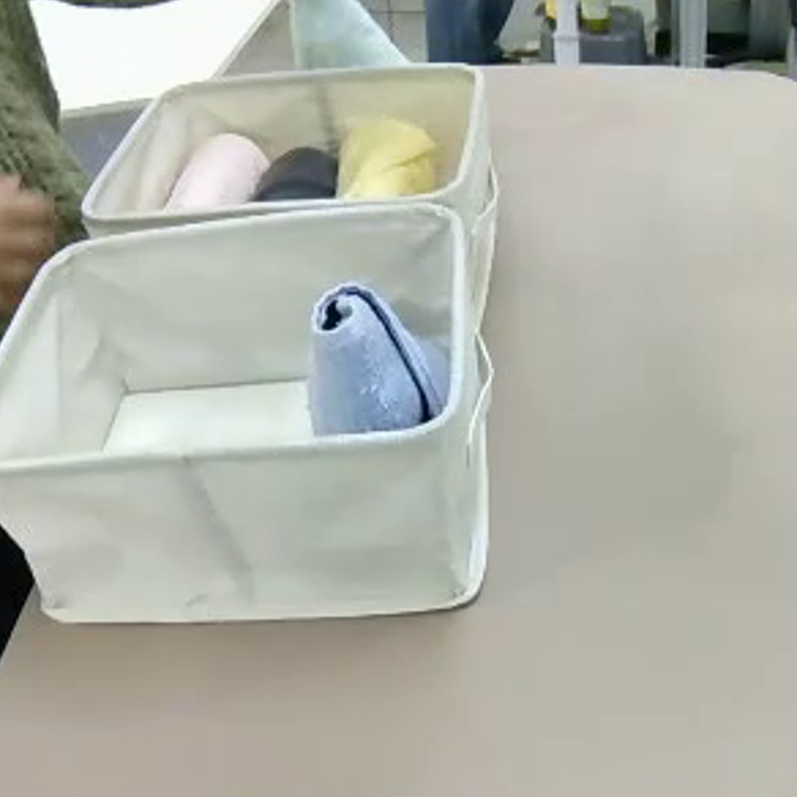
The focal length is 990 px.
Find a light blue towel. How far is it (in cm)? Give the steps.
Location: (380, 378)
Opposite edges: (379, 298), (379, 429)
Span in pixels = 429 - 298 = 131 px
Physical span: about 6.6 cm
Distance from the camera = focal length * physical span / span in pixels = 990 * 6.6 / 131 = 49.9 cm
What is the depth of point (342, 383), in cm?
48.1
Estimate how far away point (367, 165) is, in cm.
77.2
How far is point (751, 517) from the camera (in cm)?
60.1
